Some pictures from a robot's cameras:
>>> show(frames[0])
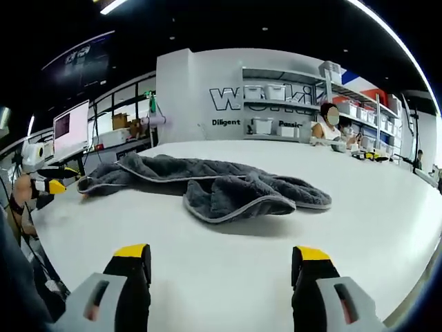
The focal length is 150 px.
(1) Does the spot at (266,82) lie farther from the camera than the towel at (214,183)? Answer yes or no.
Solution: Yes
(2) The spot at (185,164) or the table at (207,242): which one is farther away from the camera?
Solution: The spot at (185,164)
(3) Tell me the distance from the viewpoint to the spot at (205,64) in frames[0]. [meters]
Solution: Around 2.235 meters
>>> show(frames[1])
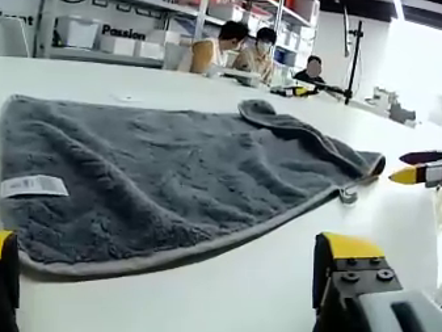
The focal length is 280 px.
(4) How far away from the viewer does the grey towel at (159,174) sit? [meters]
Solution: Around 0.252 meters
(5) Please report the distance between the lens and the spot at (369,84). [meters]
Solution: Around 5.310 meters
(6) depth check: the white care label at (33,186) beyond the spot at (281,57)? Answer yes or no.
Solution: No
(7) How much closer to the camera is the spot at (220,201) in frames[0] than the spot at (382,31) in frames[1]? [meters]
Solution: 4.802 meters
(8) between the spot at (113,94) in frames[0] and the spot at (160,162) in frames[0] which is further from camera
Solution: The spot at (113,94) in frames[0]
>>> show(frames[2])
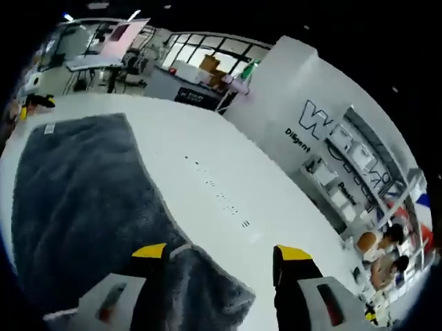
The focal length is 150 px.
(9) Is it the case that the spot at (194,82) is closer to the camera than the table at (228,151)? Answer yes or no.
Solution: No
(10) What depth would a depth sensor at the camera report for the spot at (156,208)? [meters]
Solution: Around 0.220 meters
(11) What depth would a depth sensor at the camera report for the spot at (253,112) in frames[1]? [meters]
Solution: Around 0.578 meters
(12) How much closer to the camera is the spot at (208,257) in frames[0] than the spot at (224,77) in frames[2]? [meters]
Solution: 1.570 meters
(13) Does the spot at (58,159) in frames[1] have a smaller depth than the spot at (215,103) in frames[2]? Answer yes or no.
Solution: Yes
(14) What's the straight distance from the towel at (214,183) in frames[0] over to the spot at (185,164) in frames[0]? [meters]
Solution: Around 0.078 meters
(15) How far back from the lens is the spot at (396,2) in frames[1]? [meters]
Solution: Around 3.766 meters
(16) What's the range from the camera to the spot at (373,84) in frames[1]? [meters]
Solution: Around 5.262 meters
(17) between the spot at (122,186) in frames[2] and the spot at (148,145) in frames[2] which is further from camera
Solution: The spot at (148,145) in frames[2]
